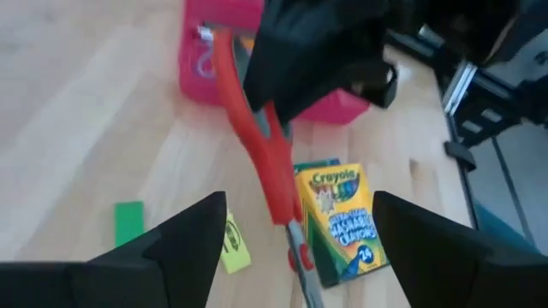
1. Do you need to move left to be aligned with the red-handled metal scissors?
1) No
2) Yes
2
2. distance gripper fingertips→the green eraser seen at 128,210?
1) 7.4 centimetres
2) 15.1 centimetres
2
3. up or down in the picture so the gripper points at the pink case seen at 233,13
1) up
2) down
1
4. Compared with the jaws, is the pink case on the left or the right?
1) right
2) left
2
5. In the end effector's frame, what's the up/down move from the current aim to the red-handled metal scissors?
1) down by 2.3 centimetres
2) up by 2.3 centimetres
2
